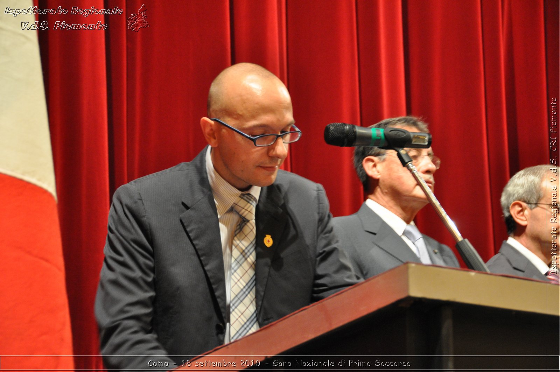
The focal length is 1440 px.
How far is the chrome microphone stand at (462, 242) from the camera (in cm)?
252.9
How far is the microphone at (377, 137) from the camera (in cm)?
259.9
